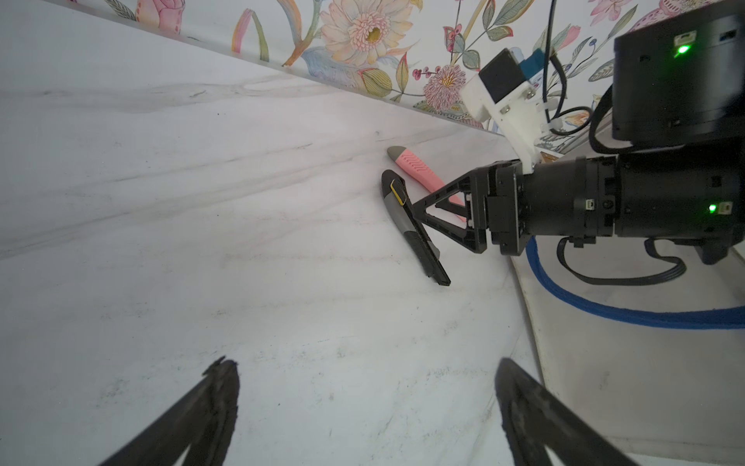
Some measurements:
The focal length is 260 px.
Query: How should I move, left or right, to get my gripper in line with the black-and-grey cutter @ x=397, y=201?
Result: Right.
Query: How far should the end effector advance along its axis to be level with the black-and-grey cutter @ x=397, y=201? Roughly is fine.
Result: Around 0.24 metres.
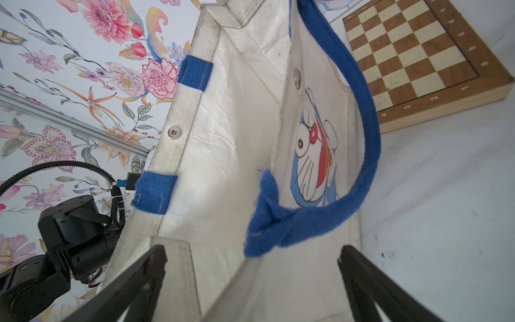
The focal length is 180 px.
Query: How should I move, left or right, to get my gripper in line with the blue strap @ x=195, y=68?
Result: Left.
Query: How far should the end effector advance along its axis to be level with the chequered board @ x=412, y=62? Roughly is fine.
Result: Around 0.21 metres.
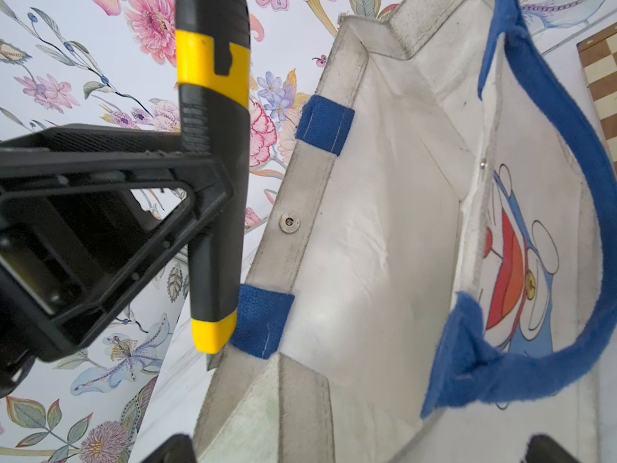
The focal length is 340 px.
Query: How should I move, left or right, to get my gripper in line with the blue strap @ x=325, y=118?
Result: Left.
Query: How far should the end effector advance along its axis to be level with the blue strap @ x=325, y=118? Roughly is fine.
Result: Around 0.21 metres.
